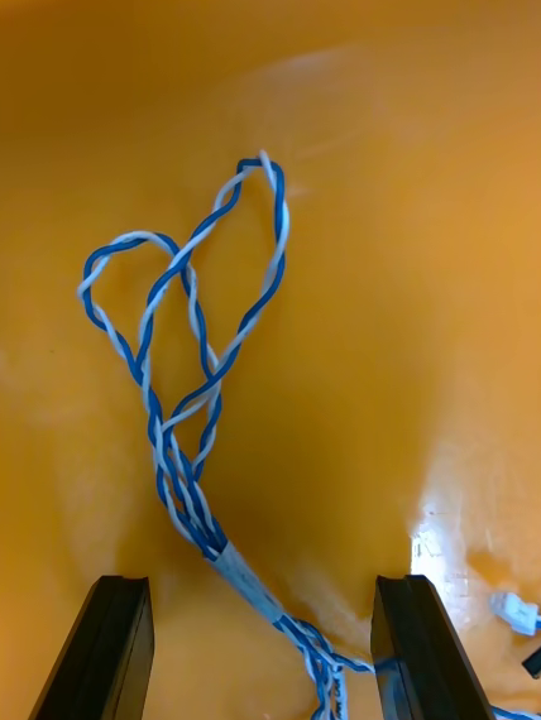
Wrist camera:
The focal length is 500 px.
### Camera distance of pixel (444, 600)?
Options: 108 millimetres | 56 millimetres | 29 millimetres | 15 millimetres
108 millimetres

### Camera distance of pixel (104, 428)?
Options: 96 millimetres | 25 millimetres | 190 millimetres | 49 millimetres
96 millimetres

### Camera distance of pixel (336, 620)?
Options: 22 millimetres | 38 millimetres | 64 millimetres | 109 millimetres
109 millimetres

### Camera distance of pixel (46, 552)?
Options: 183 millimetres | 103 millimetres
103 millimetres

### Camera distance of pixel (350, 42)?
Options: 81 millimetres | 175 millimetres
81 millimetres

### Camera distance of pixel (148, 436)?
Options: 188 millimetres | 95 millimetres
95 millimetres

